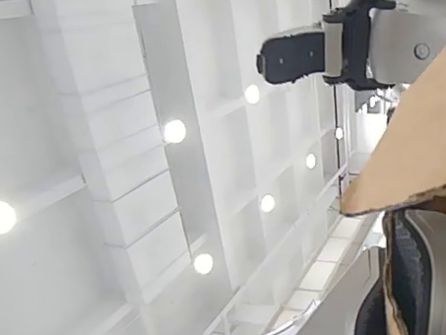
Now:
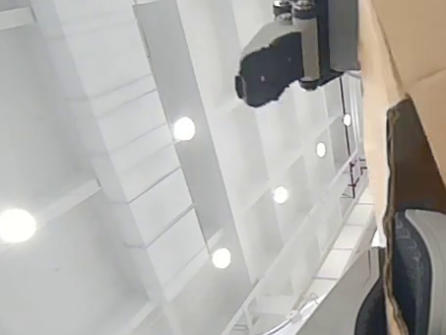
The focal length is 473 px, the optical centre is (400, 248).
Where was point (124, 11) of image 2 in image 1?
[123, 10]
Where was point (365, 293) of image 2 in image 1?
on the gripper
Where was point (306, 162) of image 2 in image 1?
[295, 172]
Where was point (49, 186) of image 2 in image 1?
[33, 180]
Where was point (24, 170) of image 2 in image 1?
[8, 162]
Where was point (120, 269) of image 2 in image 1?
[99, 268]
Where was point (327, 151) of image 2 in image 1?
[317, 162]
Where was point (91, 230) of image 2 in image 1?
[72, 226]
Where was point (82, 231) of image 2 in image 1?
[62, 227]
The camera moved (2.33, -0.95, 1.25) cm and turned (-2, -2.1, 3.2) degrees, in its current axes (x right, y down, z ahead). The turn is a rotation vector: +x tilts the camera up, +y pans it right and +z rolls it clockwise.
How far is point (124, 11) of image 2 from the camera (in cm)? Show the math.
Match in image 1: (123, 10)
Lens distortion: too large to triangulate
Estimated depth ≈ 413.4 cm
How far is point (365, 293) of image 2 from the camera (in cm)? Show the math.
Match in image 1: it moves with the camera, so can't triangulate
Estimated depth ≈ 11.0 cm
